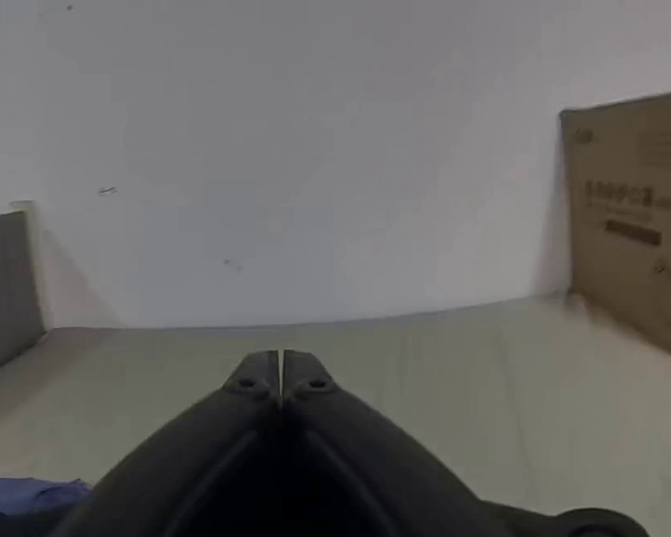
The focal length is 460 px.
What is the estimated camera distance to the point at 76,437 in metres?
0.68

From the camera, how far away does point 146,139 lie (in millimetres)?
1114

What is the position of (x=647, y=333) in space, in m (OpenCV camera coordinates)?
(0.670, 0.176, 0.870)

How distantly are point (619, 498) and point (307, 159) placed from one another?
97.8 cm

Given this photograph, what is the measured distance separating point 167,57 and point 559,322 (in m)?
1.18

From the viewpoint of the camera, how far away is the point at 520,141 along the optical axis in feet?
3.78

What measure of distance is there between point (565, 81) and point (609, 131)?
11.02 inches

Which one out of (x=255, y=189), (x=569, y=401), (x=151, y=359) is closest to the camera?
(x=569, y=401)

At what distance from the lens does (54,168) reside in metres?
1.12

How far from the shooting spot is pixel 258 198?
116.3 centimetres

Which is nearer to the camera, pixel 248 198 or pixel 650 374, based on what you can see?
pixel 650 374

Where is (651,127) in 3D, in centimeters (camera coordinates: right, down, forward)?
(64.1, -23.7, 76.1)

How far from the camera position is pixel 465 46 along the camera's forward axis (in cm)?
108.7

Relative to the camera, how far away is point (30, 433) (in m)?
0.67

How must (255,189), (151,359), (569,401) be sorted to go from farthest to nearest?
(255,189), (151,359), (569,401)

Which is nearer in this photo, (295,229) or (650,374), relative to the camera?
(650,374)

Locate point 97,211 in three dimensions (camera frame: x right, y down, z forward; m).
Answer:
(-0.654, -0.134, 1.155)

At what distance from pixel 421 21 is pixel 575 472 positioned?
1.05m

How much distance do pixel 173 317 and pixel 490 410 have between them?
0.86 m

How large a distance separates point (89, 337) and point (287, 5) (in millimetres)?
1047

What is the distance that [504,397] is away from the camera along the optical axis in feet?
2.48

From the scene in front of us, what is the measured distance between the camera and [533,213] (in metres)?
1.20
